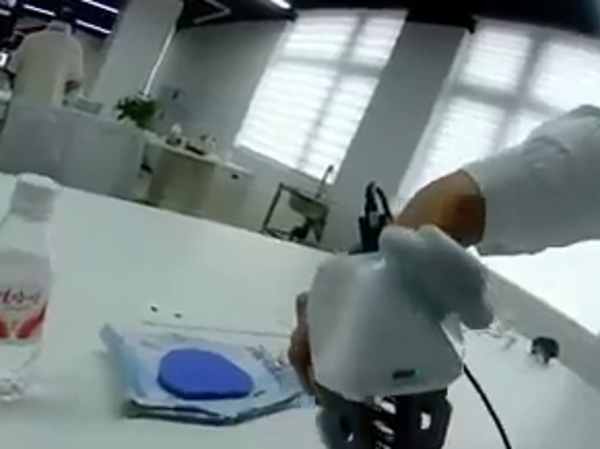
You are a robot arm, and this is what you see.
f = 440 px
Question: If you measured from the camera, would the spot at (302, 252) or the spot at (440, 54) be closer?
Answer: spot at (302, 252)

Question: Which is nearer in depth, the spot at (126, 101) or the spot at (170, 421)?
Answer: spot at (170, 421)

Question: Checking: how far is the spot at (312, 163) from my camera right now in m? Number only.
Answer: 3.97

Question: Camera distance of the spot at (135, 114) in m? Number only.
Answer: 3.53

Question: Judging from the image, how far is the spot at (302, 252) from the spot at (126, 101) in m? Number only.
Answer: 2.85

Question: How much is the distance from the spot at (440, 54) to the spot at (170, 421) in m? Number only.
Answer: 3.45

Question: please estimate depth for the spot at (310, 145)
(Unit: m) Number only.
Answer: 4.05

